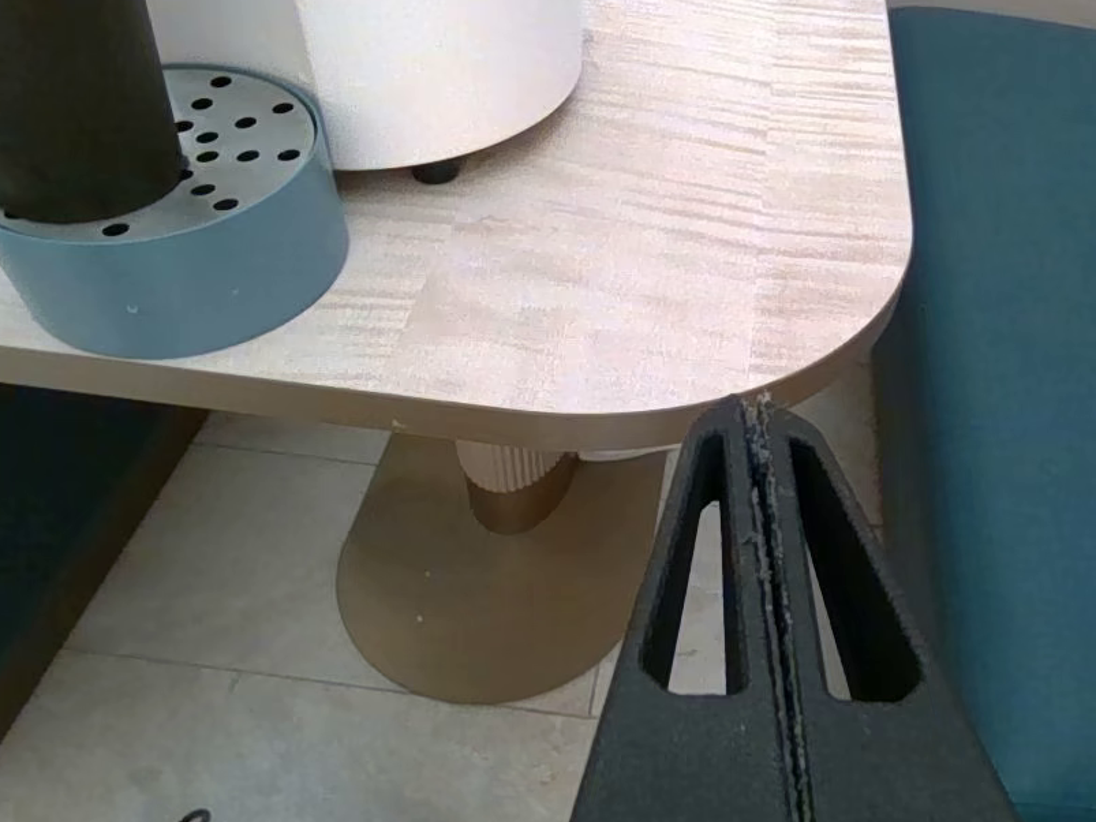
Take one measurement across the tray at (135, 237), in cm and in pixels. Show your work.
Real size: about 11.2 cm
Edge pixels: (18, 293), (328, 146)
Apparent size = sqrt((328 - 18)^2 + (293 - 146)^2) = 343 px
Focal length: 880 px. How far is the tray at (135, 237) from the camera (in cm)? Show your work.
Depth = focal length * real size / apparent size = 880 * 11.2 / 343 = 28.7 cm
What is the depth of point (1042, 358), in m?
0.70
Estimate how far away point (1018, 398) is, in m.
0.67
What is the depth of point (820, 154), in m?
0.39
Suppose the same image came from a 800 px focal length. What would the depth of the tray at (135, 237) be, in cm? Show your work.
Depth = focal length * real size / apparent size = 800 * 11.2 / 343 = 26.1 cm
